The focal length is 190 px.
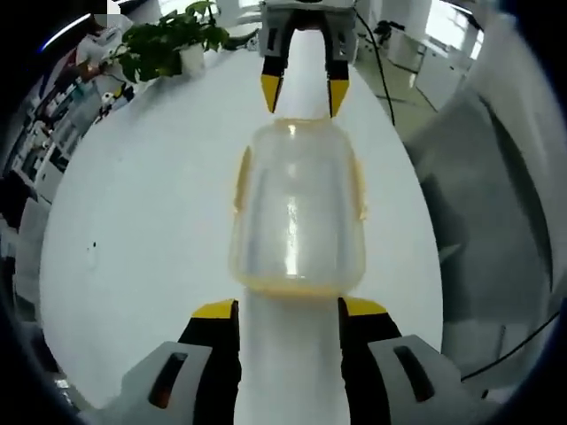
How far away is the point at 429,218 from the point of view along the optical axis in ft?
0.744

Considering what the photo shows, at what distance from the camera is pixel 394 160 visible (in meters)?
0.269

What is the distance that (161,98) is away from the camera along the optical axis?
0.392 meters

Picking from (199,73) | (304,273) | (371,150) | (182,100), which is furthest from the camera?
(199,73)

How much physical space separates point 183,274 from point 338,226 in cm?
20.5

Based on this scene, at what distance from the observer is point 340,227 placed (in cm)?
22.6

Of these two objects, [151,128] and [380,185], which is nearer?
[380,185]

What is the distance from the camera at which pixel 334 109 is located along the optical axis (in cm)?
18.5

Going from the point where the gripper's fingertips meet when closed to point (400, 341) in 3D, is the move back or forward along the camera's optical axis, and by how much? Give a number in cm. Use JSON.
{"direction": "back", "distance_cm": 7.4}

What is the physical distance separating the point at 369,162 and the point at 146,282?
37.7cm

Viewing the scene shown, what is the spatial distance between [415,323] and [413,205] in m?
0.169

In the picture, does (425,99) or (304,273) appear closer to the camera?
(304,273)

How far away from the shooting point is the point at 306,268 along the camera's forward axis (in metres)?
0.206

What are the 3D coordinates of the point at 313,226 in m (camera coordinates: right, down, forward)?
(0.030, 0.016, 0.227)

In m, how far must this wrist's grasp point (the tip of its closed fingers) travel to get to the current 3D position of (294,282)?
0.081

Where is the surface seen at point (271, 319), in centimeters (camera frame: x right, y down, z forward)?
(-1.8, 11.7, 18.3)

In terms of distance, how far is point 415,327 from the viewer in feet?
0.549

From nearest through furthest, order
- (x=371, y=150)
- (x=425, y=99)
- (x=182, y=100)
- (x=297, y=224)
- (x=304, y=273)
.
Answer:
(x=304, y=273)
(x=297, y=224)
(x=371, y=150)
(x=182, y=100)
(x=425, y=99)

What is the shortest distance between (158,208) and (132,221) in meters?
0.062

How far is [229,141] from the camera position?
288mm

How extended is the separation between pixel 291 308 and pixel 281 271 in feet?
0.146

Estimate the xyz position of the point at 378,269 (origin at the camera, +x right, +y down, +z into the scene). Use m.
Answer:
(0.110, 0.069, 0.203)

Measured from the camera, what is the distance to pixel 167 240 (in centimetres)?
22.0

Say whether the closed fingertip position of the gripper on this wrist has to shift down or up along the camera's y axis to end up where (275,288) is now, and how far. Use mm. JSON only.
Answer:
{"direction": "down", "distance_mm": 33}

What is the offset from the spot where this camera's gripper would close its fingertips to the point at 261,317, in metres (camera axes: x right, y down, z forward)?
(-0.027, 0.065, 0.060)

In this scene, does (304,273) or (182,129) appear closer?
(304,273)

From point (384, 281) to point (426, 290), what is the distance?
0.074 metres
